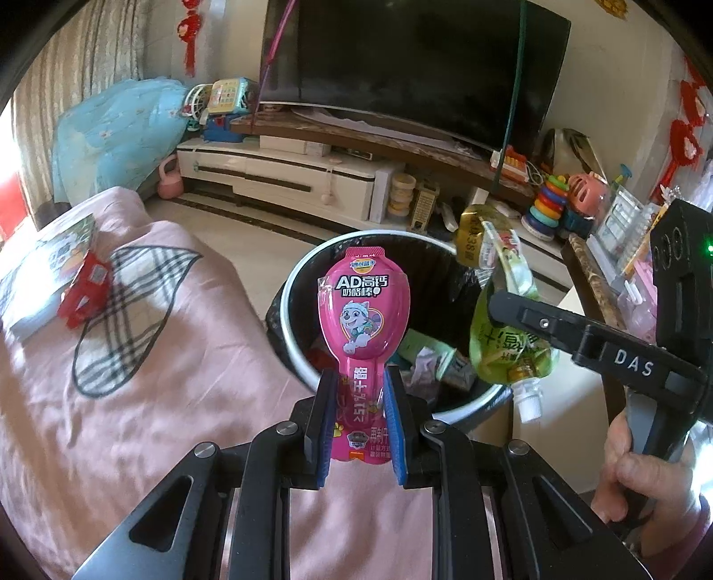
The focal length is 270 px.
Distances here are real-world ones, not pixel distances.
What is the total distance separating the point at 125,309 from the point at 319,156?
3.084 feet

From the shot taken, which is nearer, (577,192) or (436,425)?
(436,425)

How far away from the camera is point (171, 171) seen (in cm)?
112.3

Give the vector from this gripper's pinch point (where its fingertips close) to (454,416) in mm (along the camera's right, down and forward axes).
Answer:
(72, 49, 59)

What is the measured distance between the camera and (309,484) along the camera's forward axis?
0.064m

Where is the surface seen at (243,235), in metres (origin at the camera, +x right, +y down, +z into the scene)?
(-0.495, -0.299, 1.067)

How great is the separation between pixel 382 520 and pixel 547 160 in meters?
1.329

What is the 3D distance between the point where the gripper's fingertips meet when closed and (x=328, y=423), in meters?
0.049

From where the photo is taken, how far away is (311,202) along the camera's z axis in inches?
39.43

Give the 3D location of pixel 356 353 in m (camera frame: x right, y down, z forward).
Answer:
(-0.002, 0.019, 0.110)

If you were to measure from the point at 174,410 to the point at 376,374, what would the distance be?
0.141 metres

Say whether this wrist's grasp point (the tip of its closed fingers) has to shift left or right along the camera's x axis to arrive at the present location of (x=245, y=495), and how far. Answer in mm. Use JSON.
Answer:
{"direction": "left", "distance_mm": 25}

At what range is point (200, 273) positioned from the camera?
0.791 feet

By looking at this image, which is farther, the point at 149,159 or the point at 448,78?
the point at 149,159

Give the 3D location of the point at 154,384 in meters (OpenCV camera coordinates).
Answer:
(-0.148, 0.056, 0.151)

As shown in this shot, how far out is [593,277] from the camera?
1.673ft

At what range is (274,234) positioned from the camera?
109.2 cm

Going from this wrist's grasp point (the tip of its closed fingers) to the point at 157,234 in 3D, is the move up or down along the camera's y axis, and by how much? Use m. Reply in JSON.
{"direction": "up", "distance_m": 0.128}

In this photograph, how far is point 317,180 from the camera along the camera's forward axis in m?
0.928

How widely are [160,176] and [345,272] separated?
63.69 inches

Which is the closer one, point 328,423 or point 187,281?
point 328,423

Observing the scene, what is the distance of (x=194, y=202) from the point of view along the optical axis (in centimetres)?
120.3

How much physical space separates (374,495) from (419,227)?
3.225 ft

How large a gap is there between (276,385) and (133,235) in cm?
33.1

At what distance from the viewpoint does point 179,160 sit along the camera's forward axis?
42.61 inches

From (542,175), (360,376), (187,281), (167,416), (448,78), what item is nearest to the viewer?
(360,376)

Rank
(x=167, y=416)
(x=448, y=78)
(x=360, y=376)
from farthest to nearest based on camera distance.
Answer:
(x=448, y=78) > (x=167, y=416) > (x=360, y=376)
